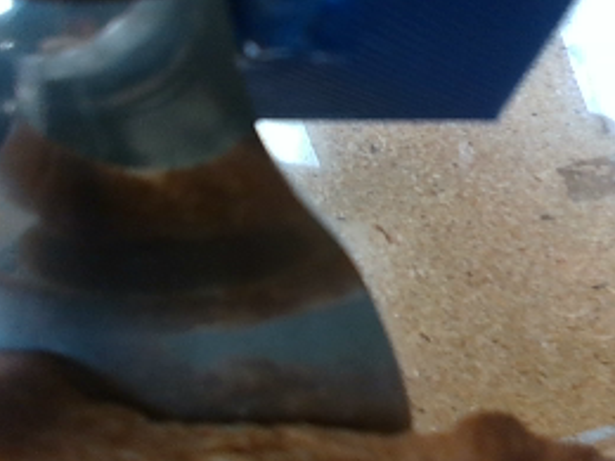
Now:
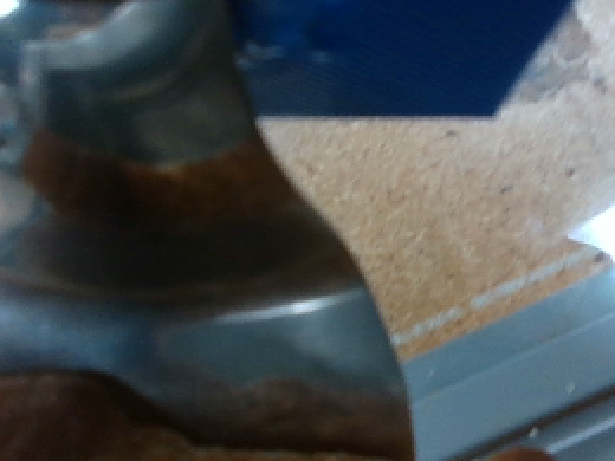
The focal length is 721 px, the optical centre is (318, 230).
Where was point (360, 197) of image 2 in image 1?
[438, 275]
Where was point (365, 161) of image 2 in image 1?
[447, 237]
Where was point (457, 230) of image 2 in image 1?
[540, 324]
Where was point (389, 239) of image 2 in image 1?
[463, 324]
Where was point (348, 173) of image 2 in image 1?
[428, 248]
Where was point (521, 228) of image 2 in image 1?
[611, 331]
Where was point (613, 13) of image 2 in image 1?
out of view
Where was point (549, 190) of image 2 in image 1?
out of view
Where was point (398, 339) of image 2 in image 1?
hidden
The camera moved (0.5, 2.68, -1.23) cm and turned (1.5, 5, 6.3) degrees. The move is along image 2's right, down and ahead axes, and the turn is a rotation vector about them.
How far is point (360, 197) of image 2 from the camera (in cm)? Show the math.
Match in image 1: (438, 275)
Lens distortion: small
Without the rotation = (438, 275) rotated by (-1.5, -5, -6.3) degrees = (380, 283)
Shift in y = 283 - 197 = 86 px
Pixels from centre = 283 - 230 = 53 px
Depth = (focal length · move down - pixels from centre · move ahead) / shift = (721 · 2.68 - 53 · (-1.23)) / 86 = (1932.28 - (-65.19)) / 86 = 1997.47 / 86 = 23.2 cm
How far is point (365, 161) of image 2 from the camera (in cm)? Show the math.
Match in image 1: (447, 237)
Lens distortion: small
Without the rotation = (447, 237) rotated by (-1.5, -5, -6.3) degrees = (384, 245)
Shift in y = 245 - 161 = 84 px
Pixels from centre = 245 - 230 = 15 px
Depth = (focal length · move down - pixels from centre · move ahead) / shift = (721 · 2.68 - 15 · (-1.23)) / 84 = (1932.28 - (-18.45)) / 84 = 1950.73 / 84 = 23.2 cm
